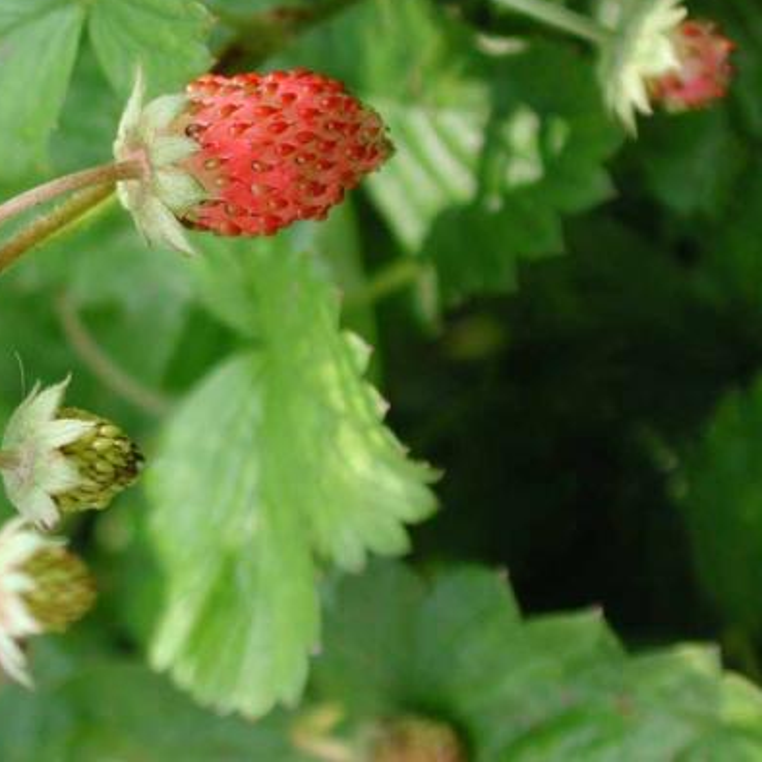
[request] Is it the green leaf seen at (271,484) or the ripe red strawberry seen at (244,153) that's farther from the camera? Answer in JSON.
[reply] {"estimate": "green leaf"}
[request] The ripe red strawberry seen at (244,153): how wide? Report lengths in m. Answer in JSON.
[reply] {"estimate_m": 0.010}
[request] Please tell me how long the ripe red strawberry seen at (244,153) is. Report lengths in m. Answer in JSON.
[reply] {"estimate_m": 0.017}
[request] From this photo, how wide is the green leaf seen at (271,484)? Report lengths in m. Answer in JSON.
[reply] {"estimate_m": 0.022}
